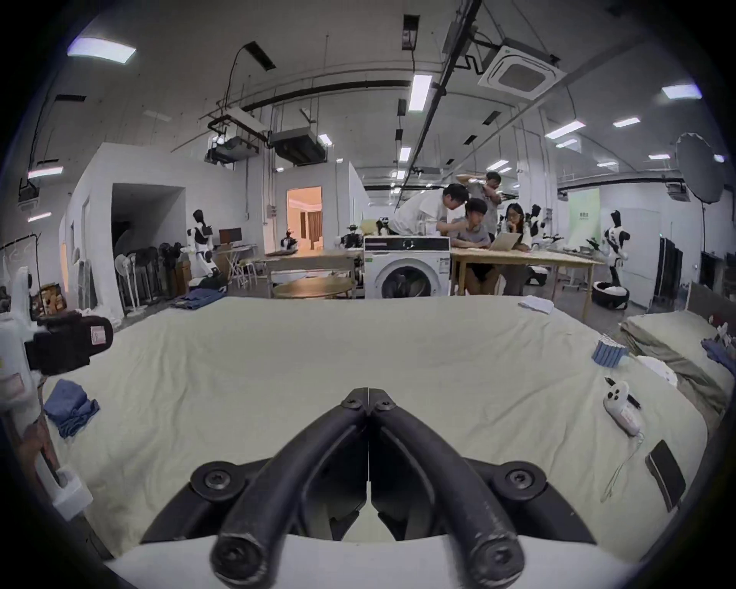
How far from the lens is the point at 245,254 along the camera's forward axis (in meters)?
5.050

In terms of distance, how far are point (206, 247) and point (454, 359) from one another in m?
4.116

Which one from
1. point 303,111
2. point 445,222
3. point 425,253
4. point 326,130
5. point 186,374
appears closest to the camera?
point 186,374

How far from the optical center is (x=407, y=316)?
2.533 ft

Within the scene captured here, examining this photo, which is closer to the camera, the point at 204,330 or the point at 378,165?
the point at 204,330

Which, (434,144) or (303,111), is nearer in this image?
(303,111)

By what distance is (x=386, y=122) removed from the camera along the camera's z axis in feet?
20.767

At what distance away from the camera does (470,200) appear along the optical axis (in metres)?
1.909

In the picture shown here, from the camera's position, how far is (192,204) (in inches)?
142.13

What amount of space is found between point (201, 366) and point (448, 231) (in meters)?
2.075

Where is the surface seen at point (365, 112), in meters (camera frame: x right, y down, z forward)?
(-0.092, -6.081, 5.654)

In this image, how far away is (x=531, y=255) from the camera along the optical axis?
1.461m

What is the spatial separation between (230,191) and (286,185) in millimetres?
1698

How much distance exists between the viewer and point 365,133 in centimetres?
713.2

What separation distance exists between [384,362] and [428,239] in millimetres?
1089

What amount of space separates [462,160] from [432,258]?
8.999 meters

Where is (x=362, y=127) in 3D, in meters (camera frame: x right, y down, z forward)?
(-0.204, -6.273, 6.640)

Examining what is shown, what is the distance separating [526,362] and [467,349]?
0.160 metres

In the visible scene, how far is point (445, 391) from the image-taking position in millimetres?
372

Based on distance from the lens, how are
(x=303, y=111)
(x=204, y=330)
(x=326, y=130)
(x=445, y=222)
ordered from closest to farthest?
(x=204, y=330)
(x=445, y=222)
(x=303, y=111)
(x=326, y=130)

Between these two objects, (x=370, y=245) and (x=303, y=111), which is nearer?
(x=370, y=245)

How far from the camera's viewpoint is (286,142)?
423.5cm

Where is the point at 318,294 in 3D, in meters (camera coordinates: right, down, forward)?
(-0.376, -0.003, 1.642)
